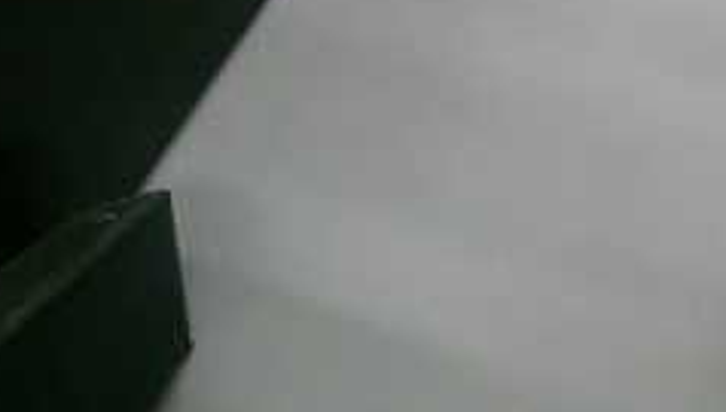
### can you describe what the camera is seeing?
most of the view is a plain, pale grey surface that's a bit blurry. on the left there's a very dark area with a slanted edge, and in front of it at the lower left is a dark, blocky piece with a worn top edge.

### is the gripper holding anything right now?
no, i can't see anything being held.

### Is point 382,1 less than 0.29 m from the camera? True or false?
true

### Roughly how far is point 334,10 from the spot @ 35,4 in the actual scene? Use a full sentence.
The vector from point 334,10 to the spot @ 35,4 has a length of 0.065 m.

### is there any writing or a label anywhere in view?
no, i can't see any writing or labels.

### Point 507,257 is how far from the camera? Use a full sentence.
The distance from the camera to point 507,257 is 0.116 m.

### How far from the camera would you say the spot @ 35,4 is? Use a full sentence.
Looking through the camera, the spot @ 35,4 is about 0.095 m away.

